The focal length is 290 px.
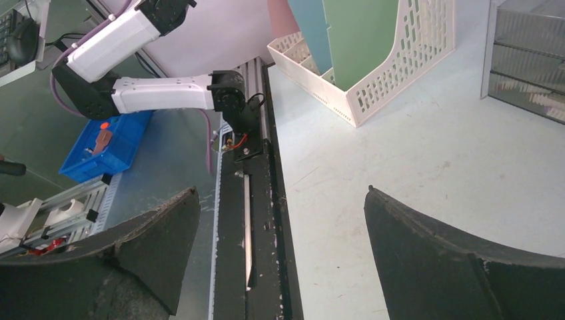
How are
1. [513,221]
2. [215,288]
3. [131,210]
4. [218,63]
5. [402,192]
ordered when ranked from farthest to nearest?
1. [218,63]
2. [131,210]
3. [215,288]
4. [402,192]
5. [513,221]

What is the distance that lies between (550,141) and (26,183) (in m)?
1.88

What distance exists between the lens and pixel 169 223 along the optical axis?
108 mm

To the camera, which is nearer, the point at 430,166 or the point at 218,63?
the point at 430,166

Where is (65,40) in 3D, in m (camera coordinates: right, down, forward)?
(-0.571, -0.312, 0.740)

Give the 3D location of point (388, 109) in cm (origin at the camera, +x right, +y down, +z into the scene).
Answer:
(19.9, -9.9, 55.4)

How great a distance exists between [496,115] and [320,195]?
0.31 m

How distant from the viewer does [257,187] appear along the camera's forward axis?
0.58 metres

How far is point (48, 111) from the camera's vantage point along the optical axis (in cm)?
144.0

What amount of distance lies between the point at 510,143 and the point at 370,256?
0.26 metres

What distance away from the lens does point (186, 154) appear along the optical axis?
2.440 ft

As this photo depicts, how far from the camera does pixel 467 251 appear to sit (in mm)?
71

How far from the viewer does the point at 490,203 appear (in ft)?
1.25

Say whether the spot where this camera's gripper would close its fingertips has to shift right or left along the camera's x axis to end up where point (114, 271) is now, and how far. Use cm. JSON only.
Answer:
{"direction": "left", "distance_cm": 4.2}

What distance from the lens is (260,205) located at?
1.795ft

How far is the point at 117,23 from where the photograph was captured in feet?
1.54

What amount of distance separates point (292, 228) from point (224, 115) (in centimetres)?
28.5

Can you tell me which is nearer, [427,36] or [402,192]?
[402,192]

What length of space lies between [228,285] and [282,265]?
0.325 ft

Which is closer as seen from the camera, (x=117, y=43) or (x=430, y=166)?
(x=430, y=166)

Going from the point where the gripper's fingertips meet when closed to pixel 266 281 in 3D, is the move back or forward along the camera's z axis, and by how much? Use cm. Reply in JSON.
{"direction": "forward", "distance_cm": 30.1}

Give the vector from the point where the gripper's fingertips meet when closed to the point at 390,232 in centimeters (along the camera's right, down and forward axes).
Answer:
(4.3, 1.2, -3.6)

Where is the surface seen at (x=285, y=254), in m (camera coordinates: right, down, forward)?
(0.001, 0.154, 0.470)

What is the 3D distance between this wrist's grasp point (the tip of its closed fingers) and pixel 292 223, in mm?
358

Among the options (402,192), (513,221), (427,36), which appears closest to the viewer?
(513,221)

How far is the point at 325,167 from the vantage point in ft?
1.76

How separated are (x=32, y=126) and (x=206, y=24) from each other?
3.895ft
